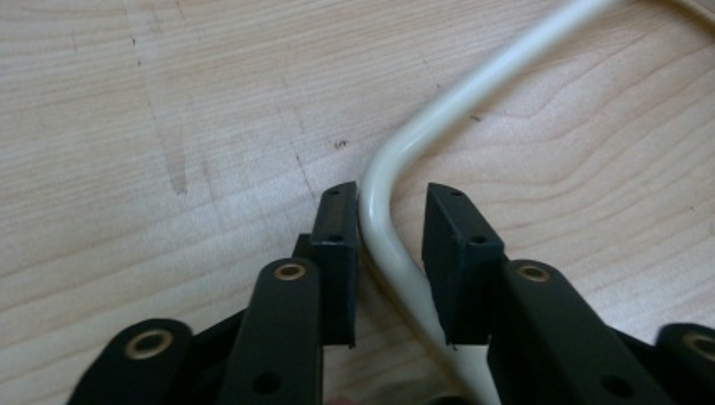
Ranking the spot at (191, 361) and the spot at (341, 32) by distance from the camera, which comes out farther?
The spot at (341, 32)
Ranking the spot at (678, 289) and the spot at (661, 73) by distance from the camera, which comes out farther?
The spot at (661, 73)
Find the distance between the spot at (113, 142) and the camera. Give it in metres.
0.125 metres
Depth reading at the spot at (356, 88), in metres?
0.130 metres
